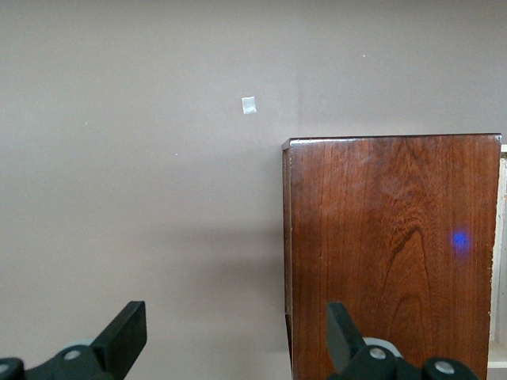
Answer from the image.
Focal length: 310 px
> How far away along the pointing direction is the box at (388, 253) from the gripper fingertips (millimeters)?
Something like 220 mm.
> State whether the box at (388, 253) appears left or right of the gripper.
Right, judging by the image.
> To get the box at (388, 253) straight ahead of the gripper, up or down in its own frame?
The gripper should go down.
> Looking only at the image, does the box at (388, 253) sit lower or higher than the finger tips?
In the image, the box at (388, 253) appears higher than the finger tips.
